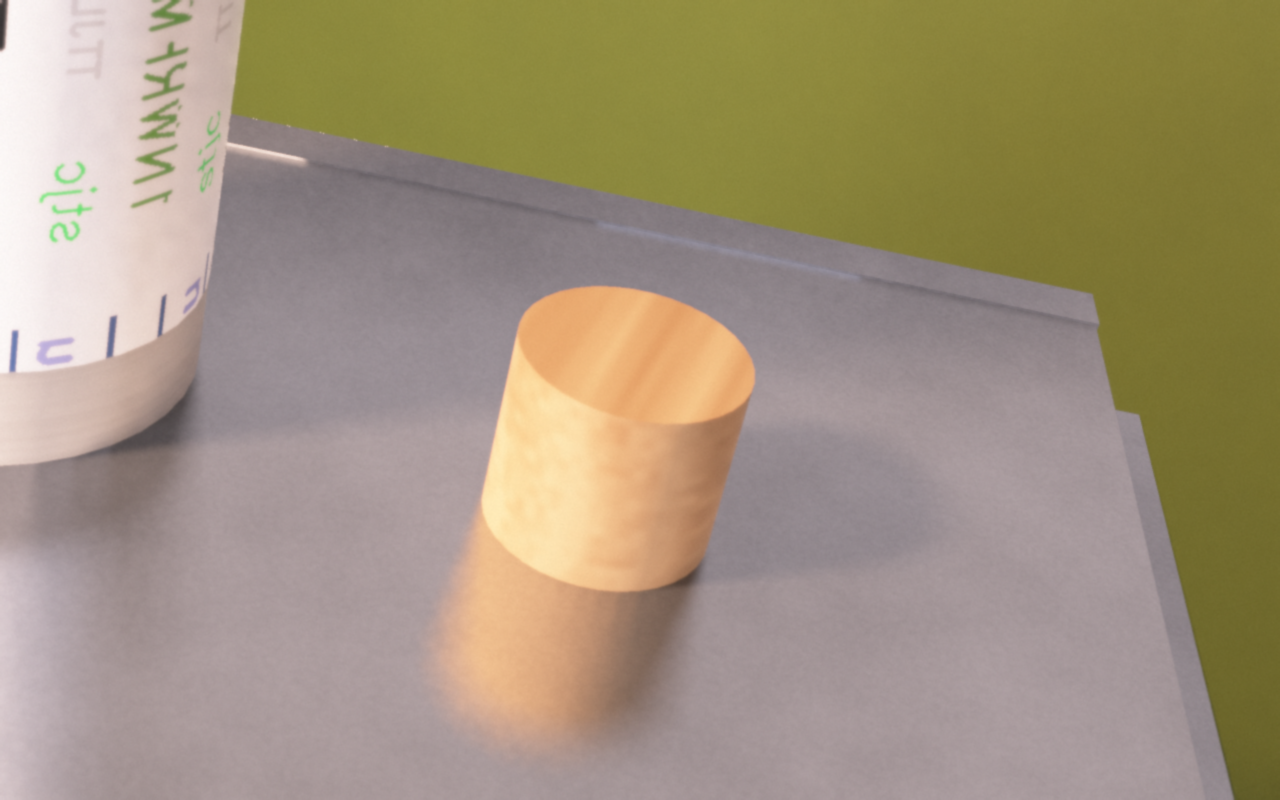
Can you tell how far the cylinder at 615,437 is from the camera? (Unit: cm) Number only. 29.6
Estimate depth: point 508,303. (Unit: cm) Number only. 36.4
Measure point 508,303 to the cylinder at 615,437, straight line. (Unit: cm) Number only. 7.4
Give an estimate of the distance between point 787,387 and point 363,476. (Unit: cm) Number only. 7.5
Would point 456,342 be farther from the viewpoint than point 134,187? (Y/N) Y
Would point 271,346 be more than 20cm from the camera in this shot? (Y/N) Y
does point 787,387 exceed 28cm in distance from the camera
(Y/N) Y
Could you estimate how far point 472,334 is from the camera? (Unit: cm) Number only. 35.4
